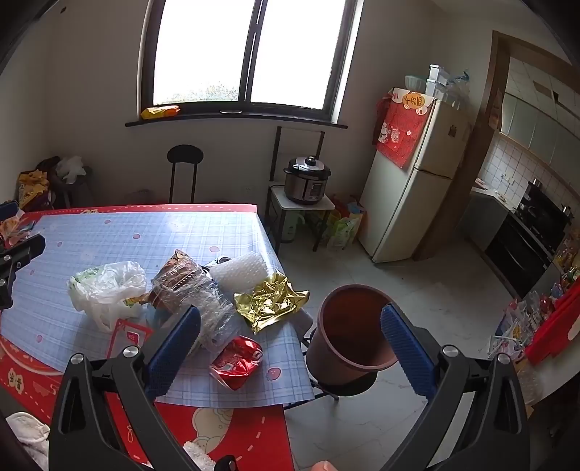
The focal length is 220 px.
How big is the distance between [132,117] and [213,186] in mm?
813

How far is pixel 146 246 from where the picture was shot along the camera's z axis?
56.3 centimetres

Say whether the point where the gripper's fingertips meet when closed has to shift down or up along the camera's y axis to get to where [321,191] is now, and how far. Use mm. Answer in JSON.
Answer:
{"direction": "up", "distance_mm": 356}

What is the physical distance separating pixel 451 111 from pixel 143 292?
1716 mm

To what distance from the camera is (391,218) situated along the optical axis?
4.978 feet

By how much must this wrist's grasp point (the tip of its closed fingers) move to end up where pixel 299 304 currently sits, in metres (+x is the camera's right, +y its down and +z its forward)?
(0.020, 0.091, 0.306)

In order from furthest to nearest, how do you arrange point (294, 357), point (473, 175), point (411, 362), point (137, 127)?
1. point (473, 175)
2. point (137, 127)
3. point (294, 357)
4. point (411, 362)

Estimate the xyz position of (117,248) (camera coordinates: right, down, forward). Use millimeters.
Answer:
(-518, 22, 532)

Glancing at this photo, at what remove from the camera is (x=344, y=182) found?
1.89 metres

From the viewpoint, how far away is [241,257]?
0.48 metres

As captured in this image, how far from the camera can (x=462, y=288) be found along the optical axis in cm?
169.6

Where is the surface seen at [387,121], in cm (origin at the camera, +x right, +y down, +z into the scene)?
(74.2, -90.3, 138.9)

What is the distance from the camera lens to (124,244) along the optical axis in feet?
1.81

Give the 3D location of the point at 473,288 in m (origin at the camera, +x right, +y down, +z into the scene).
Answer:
(1.961, 0.505, 1.725)

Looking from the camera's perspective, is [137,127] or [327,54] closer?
[137,127]

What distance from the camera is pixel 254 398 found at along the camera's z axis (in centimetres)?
32.1

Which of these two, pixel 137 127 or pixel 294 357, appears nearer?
pixel 294 357

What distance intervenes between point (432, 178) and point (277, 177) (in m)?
1.17

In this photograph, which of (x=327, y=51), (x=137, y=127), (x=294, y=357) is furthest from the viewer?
(x=327, y=51)

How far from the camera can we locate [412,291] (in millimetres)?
1598

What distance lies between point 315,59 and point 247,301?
5.625 ft

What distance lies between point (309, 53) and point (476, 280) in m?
2.76

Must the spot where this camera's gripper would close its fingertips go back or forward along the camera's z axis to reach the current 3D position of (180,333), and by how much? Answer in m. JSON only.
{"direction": "back", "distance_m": 0.039}

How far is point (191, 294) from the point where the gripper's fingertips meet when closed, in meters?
0.32

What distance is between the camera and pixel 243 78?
121.2cm

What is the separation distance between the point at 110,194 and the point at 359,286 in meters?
1.73

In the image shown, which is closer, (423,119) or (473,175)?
(423,119)
